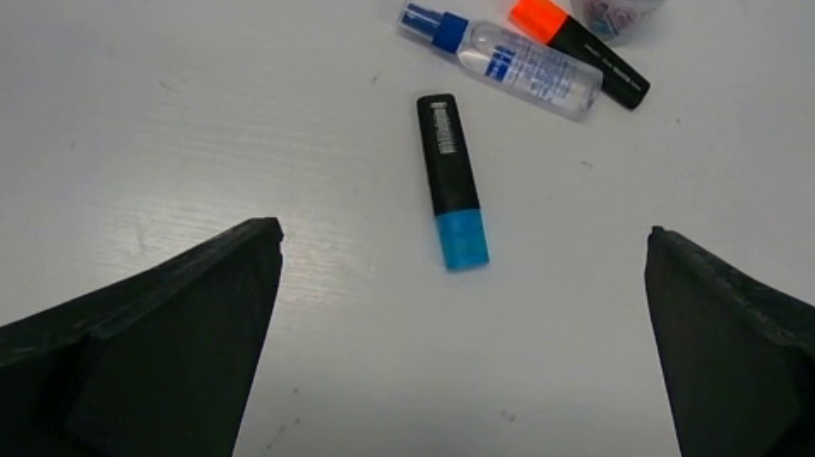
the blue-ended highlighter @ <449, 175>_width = 0.026 meters
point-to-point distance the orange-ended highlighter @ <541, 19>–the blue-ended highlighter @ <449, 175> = 0.121 meters
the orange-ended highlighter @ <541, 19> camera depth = 0.431 meters
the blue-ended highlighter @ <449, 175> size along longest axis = 0.104 meters
